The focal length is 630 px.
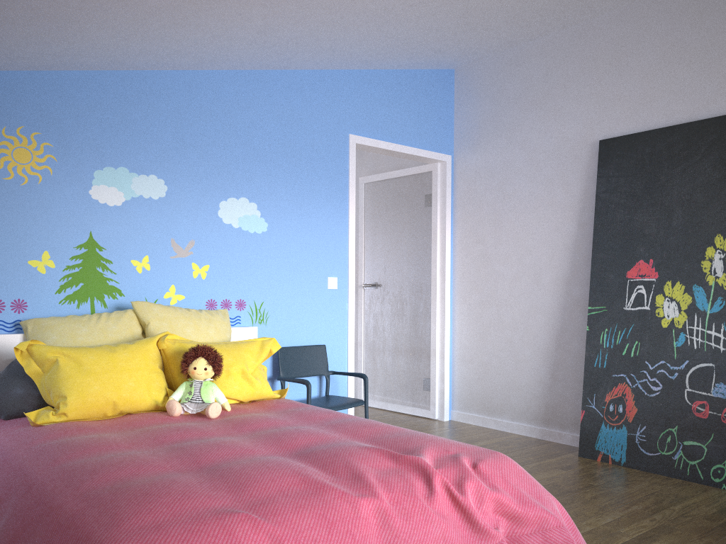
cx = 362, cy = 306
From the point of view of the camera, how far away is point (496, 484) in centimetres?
208

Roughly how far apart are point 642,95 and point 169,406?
3278 mm

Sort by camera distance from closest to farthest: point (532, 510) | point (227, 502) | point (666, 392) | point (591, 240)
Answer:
point (227, 502), point (532, 510), point (666, 392), point (591, 240)

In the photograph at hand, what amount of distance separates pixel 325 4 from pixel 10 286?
203cm

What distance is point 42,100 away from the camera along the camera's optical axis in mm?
3145

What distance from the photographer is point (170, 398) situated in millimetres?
2827

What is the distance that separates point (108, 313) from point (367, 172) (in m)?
3.29

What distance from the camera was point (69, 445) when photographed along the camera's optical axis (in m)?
2.22

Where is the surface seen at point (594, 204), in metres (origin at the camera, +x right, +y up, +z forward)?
(1.51, 0.67, 4.10)

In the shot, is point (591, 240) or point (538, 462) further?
point (591, 240)

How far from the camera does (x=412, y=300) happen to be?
207 inches

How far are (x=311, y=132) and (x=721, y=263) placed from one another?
2.58 metres

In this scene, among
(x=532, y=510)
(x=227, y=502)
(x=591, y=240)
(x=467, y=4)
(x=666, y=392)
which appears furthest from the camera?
(x=591, y=240)

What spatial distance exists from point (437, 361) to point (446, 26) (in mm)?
2508

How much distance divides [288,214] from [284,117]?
62cm

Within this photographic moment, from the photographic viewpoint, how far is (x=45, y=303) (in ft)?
10.4

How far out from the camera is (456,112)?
5.02 metres

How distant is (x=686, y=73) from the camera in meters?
3.64

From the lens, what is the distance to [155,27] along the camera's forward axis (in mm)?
2802

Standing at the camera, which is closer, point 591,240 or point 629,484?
point 629,484

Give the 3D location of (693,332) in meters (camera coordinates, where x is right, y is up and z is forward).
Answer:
(1.83, -0.14, 3.48)

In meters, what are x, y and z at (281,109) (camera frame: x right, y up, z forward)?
(-0.52, 1.26, 4.02)

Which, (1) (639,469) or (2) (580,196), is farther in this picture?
(2) (580,196)
